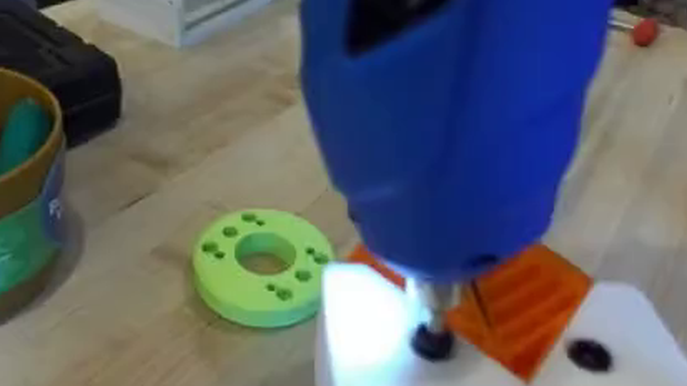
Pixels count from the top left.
### Estimate the true distance between the point at (190, 145) and the point at (243, 97).
[A] 6.0 cm [B] 3.9 cm [C] 9.2 cm [D] 14.2 cm
C

### please estimate depth for the point at (190, 145)
[A] 47.9 cm [B] 70.7 cm
A

### The point at (276, 205) is how far from the camera?
[A] 89.9 cm [B] 43.6 cm [C] 21.1 cm [D] 185.4 cm
B

